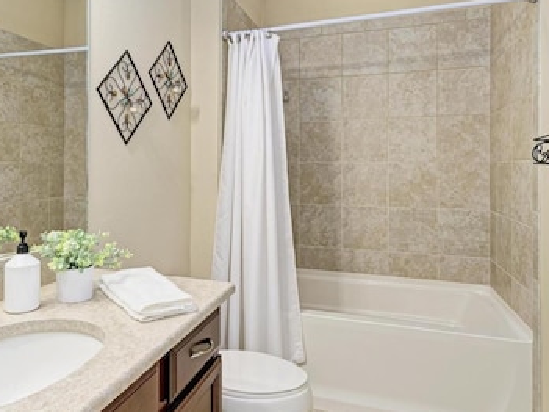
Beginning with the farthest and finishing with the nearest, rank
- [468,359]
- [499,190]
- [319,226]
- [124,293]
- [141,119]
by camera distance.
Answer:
[319,226]
[499,190]
[468,359]
[141,119]
[124,293]

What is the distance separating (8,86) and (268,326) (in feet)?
5.42

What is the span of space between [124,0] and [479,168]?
2306 mm

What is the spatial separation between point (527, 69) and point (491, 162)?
792 mm

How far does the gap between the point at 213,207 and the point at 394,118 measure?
1432 millimetres

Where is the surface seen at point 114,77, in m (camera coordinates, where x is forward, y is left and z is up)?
(1.58, 0.63, 0.51)

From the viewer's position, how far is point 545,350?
1946 mm

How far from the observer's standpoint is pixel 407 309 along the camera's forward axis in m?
3.00

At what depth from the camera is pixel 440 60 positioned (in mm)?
2825

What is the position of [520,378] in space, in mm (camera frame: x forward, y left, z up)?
(2105, -1061, -739)

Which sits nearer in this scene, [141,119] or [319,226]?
[141,119]

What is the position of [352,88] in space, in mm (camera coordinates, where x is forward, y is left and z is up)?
(2989, -528, 825)

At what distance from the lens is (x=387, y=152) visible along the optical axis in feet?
9.77

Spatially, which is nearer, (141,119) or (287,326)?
(141,119)

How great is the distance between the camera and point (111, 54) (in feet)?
5.13

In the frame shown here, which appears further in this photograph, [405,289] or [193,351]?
[405,289]

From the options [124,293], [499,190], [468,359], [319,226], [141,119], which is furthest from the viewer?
[319,226]

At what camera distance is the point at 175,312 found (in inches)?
45.2

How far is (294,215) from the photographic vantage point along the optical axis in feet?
10.5

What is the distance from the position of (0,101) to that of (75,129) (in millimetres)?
294

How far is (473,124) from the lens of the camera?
111 inches

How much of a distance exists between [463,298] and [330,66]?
5.66 ft

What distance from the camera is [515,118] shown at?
2.26 meters
